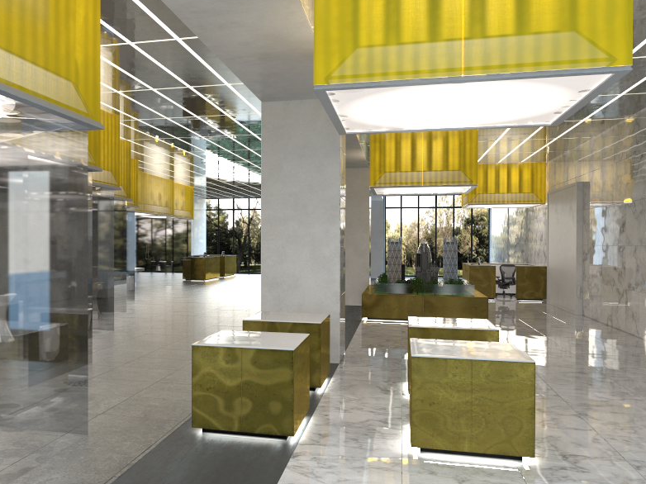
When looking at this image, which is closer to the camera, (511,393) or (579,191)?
(511,393)

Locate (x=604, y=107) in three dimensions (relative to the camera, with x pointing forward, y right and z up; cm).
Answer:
(1982, 696, 340)

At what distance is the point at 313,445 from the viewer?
8.59m

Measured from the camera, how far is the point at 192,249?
51.0m

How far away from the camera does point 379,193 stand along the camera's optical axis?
25361 mm

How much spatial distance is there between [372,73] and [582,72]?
201 centimetres

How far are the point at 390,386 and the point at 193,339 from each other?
21.3 feet

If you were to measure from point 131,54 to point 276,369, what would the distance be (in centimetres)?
702

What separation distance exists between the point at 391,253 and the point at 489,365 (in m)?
16.7

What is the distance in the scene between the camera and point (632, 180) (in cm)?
2110

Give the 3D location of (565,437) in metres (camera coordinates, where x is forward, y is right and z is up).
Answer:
(9.67, 2.96, -2.46)

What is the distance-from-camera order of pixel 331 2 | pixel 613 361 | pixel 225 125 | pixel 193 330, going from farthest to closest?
1. pixel 225 125
2. pixel 193 330
3. pixel 613 361
4. pixel 331 2

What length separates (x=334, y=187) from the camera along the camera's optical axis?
14.6 m

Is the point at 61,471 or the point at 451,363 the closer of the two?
the point at 61,471

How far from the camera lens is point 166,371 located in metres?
12.9

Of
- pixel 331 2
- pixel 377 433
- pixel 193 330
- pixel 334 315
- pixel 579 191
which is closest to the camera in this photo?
pixel 331 2

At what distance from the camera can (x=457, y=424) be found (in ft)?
27.5

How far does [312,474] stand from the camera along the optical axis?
24.7ft

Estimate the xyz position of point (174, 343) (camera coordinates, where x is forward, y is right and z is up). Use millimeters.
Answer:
(16594, -3539, -2437)

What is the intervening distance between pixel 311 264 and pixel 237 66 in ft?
15.2

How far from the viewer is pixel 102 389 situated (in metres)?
11.1

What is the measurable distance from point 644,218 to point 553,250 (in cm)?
1042

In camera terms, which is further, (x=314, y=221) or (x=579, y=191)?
(x=579, y=191)
